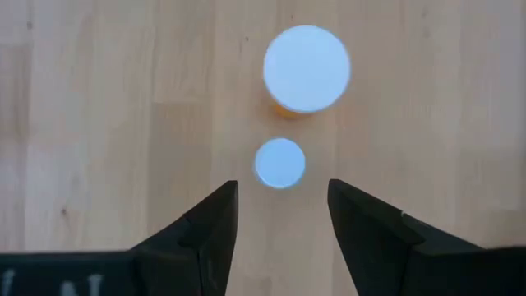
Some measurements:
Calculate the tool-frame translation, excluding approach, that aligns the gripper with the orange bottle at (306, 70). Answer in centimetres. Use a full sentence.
The sideways and vertical offset from the gripper's axis to the orange bottle at (306, 70) is 1.2 centimetres to the right and 4.5 centimetres up.
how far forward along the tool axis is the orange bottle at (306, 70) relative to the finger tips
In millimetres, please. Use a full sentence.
The forward distance from the fingertips along the gripper's pointing direction to the orange bottle at (306, 70) is 44 millimetres.
